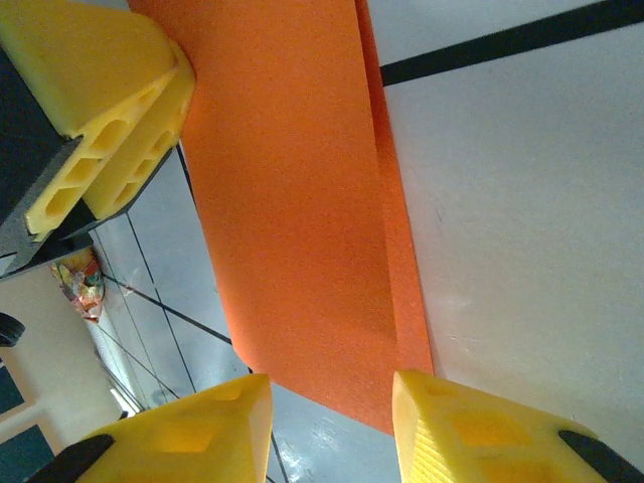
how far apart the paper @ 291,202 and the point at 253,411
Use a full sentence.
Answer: The Euclidean distance from the paper @ 291,202 to the point at 253,411 measures 2.4 inches.
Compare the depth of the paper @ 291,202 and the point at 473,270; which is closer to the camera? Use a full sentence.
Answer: From the camera's viewpoint, the closer of the paper @ 291,202 and the point at 473,270 is the point at 473,270.
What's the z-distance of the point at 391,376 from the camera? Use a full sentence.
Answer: Relative to the camera, the point at 391,376 sits at a depth of 4.5 inches.
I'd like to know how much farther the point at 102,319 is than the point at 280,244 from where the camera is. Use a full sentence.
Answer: The point at 102,319 is farther from the camera than the point at 280,244 by 13.4 inches.
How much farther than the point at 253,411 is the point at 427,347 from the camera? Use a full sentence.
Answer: Measured from the camera, the point at 427,347 sits behind the point at 253,411 by 1.0 inches.
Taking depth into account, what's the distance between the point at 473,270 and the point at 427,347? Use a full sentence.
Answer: The distance from the point at 473,270 to the point at 427,347 is 1.1 inches.
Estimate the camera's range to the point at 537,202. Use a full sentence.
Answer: Seen from the camera, the point at 537,202 lies at a depth of 2.7 inches.
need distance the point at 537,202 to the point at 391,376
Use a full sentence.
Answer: Going straight from the point at 537,202 to the point at 391,376 covers 2.6 inches.
